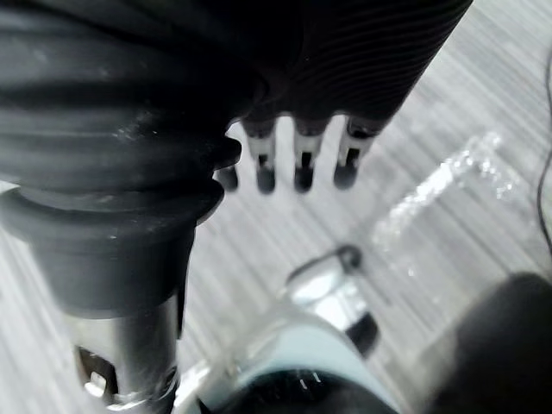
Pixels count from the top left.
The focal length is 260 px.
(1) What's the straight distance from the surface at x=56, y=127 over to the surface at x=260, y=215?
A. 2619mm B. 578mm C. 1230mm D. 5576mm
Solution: B
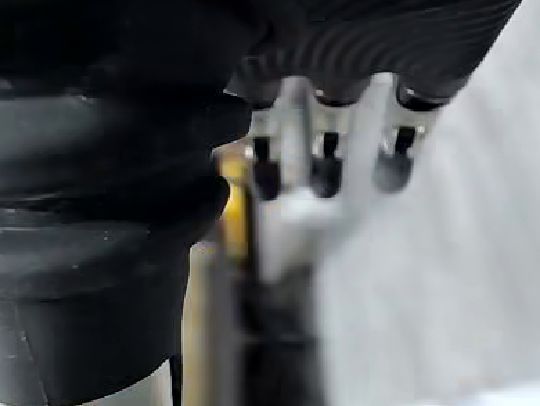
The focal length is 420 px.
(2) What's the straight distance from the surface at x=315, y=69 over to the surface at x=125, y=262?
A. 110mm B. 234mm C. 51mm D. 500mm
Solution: C
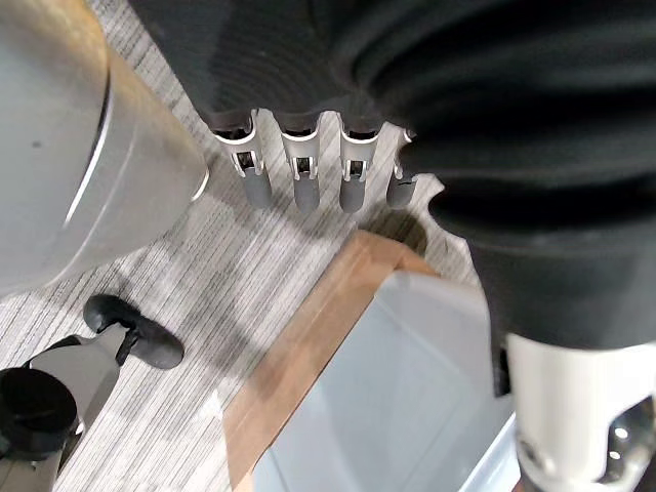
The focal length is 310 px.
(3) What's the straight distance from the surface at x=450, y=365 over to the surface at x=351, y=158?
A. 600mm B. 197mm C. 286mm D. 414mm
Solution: C
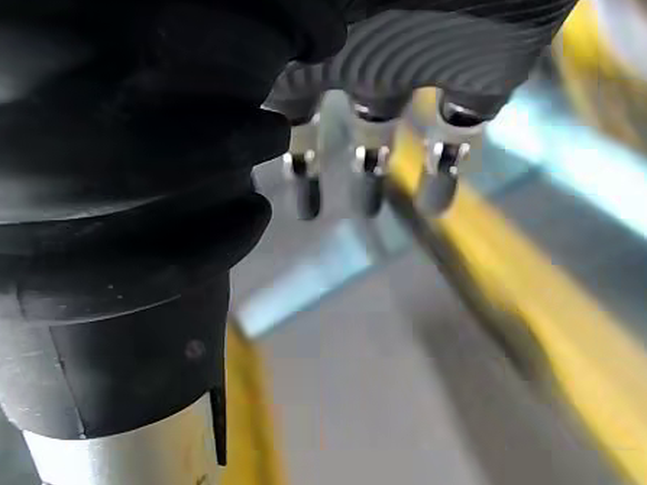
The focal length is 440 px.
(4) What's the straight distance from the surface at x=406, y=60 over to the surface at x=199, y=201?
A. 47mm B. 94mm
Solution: A
